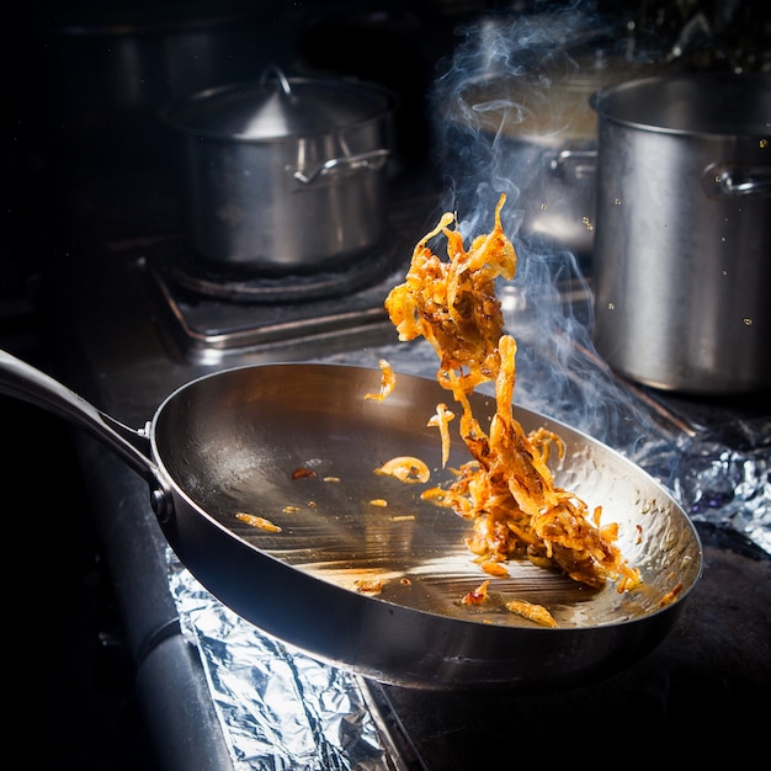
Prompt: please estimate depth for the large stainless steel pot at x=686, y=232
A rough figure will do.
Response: 1.5 m.

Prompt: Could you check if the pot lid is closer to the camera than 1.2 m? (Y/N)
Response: N.

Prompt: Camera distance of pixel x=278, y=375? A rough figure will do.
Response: 1.4 m.

